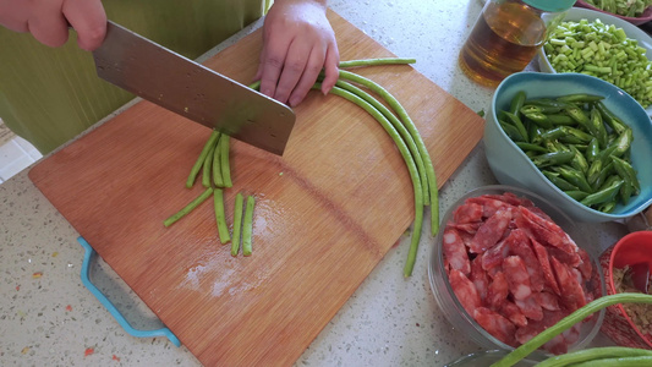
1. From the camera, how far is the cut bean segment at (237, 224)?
Roughly 19.5 inches.
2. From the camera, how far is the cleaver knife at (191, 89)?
Roughly 19.2 inches.
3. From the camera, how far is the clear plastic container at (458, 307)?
Roughly 17.4 inches.
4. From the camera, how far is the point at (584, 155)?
Roughly 21.9 inches.
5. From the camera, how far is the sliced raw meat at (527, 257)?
Roughly 18.0 inches.
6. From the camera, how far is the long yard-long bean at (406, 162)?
Roughly 22.3 inches.
